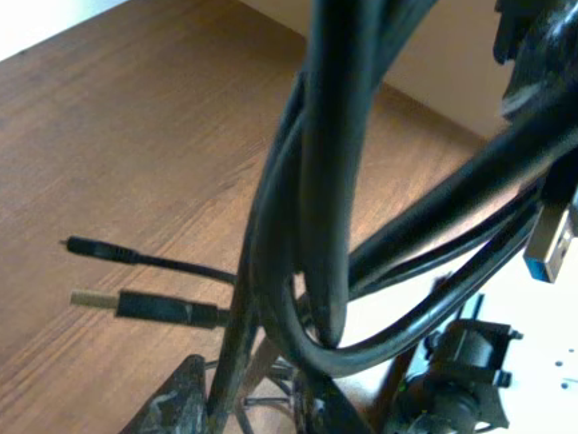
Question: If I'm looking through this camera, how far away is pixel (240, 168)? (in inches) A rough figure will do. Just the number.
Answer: 26

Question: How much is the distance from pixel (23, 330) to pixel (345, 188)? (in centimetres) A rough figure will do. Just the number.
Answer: 49

